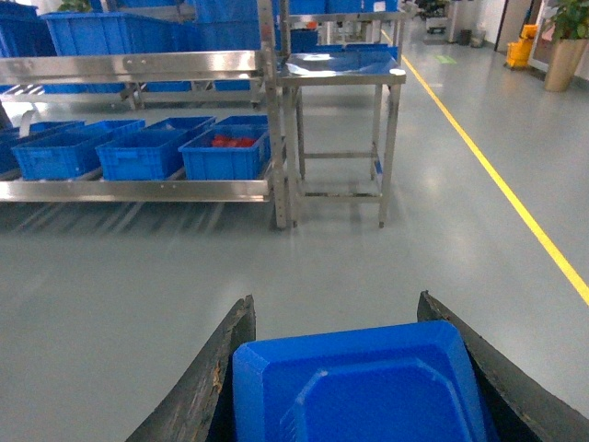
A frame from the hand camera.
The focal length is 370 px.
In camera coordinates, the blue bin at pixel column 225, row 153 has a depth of 166 cm.
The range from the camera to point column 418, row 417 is 6 cm.
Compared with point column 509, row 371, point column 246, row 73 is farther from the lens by 138 cm.
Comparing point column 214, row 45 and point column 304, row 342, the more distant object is point column 214, row 45.
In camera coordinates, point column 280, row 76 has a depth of 159 cm.
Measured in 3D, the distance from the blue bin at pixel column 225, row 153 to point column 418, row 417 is 168 cm.
